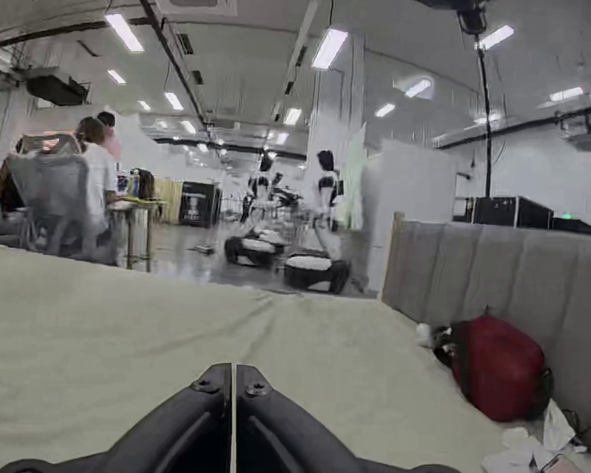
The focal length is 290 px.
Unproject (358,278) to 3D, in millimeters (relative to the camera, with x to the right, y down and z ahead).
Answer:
(777, 497, 3488)

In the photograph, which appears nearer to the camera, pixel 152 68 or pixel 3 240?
pixel 3 240

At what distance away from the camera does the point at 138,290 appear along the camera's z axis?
31.18 inches

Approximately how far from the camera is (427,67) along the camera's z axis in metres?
6.229

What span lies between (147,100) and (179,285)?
835.0cm

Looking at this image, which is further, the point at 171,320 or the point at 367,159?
the point at 367,159

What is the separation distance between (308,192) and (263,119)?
5.913 m

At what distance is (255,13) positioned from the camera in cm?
498.9

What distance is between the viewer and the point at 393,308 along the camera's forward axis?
42.48 inches

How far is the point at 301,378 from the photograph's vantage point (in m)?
0.508

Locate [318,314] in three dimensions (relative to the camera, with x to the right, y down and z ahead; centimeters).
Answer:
(7.7, 24.6, 90.4)

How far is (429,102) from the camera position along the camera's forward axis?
7049mm

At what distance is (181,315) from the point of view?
0.697m

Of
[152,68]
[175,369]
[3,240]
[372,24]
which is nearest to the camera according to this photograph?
[175,369]

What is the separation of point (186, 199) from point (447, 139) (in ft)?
24.440

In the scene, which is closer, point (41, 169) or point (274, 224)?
point (41, 169)

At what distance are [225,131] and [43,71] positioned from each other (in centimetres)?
532.7

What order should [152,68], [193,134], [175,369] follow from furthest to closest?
[193,134] > [152,68] > [175,369]

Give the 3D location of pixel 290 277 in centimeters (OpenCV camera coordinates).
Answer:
(-4.4, 43.6, 312.1)

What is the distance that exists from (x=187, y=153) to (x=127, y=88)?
2.690m

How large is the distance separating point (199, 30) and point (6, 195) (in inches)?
255.05

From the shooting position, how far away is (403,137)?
7350 mm

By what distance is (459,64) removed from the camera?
572.7 cm
